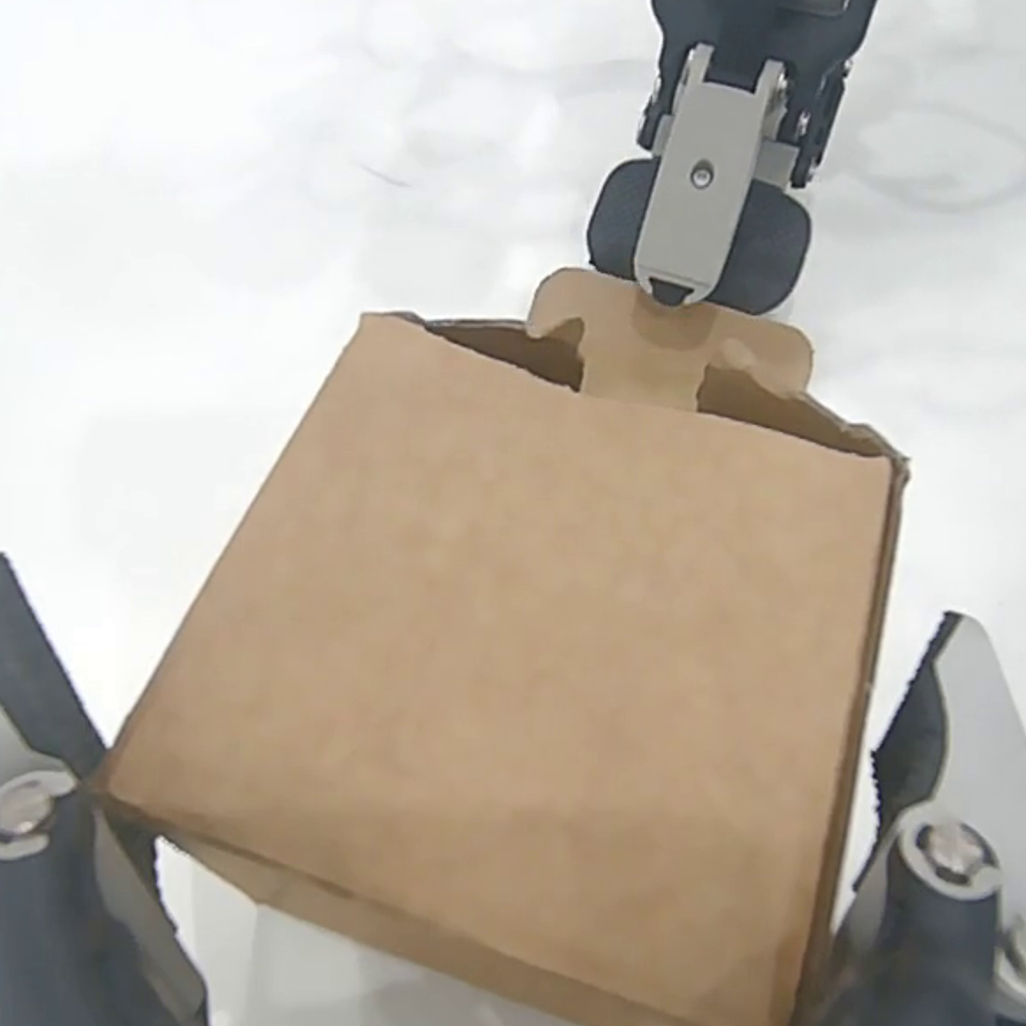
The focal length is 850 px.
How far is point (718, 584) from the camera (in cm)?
10.4
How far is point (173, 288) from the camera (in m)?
0.245
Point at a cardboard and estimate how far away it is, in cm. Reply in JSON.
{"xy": [510, 693], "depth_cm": 9.5}
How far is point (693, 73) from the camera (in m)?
0.190
